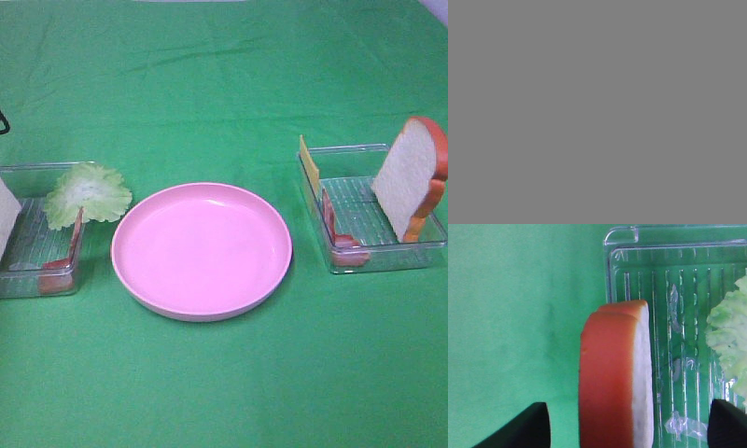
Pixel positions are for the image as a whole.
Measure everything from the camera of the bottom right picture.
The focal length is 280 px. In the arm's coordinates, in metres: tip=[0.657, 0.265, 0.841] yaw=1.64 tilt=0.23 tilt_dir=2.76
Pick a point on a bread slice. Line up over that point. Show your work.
Bread slice: pixel (615, 394)
Spot straight below the gripper: (628, 420)
Error right in the picture ≈ -0.008 m
Error up in the picture ≈ 0.021 m
Picture right, in the arm's axes = (cos(yaw), sin(yaw)) = (cos(1.64), sin(1.64)) = (-0.069, 0.998)
Picture up, in the arm's axes = (-sin(yaw), cos(yaw)) = (-0.998, -0.069)
Move = error right × picture right + error up × picture up = -0.008 × (-0.069, 0.998) + 0.021 × (-0.998, -0.069) = (-0.020, -0.009) m
New position = tip + move = (0.657, 0.265) + (-0.020, -0.009) = (0.637, 0.256) m
Length of the move = √((-0.020)² + (-0.009)²) = 0.022 m
Lined up before the move (within 0.02 m)? 0.022 ≥ 0.02, so no
